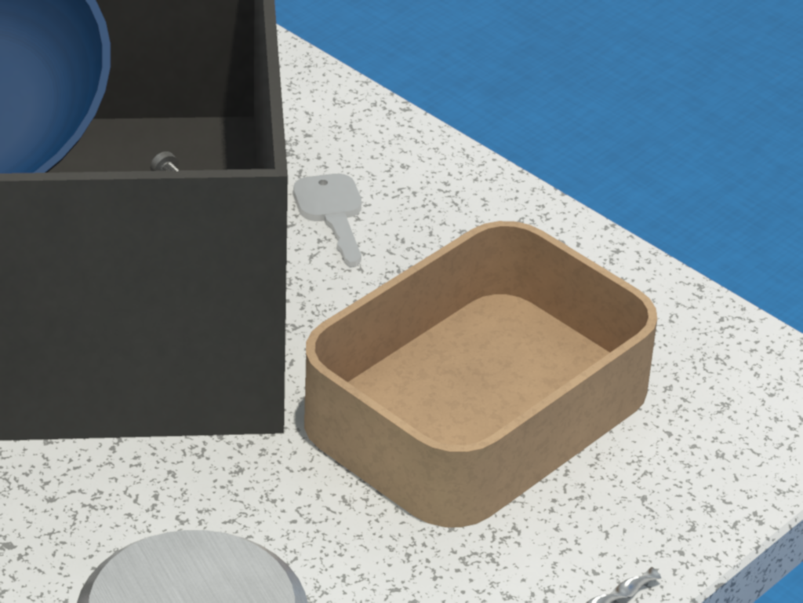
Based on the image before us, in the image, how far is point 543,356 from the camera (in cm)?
99.3

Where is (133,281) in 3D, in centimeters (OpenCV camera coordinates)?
(-9.4, -0.7, 90.5)

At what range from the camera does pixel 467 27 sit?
2.594 meters

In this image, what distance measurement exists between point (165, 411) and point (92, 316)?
0.174ft

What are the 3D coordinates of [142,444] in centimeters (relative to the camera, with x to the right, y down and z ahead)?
(-9.6, 5.3, 95.0)

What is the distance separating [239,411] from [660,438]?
158 mm

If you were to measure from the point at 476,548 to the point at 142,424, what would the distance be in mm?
133

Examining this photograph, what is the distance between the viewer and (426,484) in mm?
914

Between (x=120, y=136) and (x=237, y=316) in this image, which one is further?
(x=120, y=136)

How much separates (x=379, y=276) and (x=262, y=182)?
0.514ft

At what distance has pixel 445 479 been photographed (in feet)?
2.981

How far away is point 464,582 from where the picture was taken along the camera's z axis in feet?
2.963

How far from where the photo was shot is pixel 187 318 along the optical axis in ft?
3.012

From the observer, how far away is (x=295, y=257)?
1.037 metres

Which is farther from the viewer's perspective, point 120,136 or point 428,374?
point 120,136

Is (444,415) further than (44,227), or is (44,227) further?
(444,415)

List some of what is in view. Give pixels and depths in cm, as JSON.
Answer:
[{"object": "tray", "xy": [477, 371], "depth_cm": 98.4}]

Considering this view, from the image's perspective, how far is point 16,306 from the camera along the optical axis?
0.908 meters
